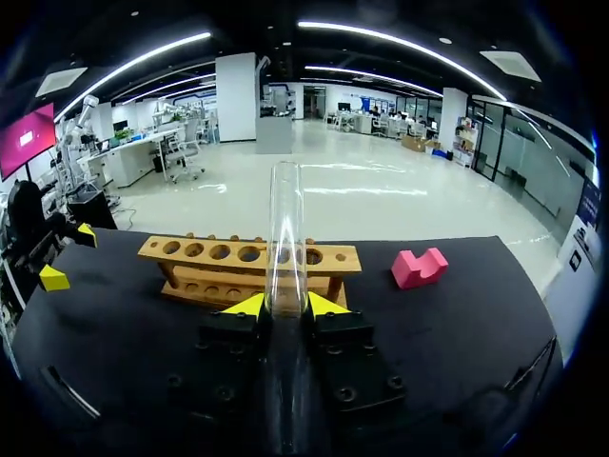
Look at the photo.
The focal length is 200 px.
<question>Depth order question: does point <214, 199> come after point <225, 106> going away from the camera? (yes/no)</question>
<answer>no</answer>
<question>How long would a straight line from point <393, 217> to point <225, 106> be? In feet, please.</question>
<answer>about 14.3 ft</answer>
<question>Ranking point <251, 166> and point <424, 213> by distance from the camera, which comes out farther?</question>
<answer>point <251, 166></answer>
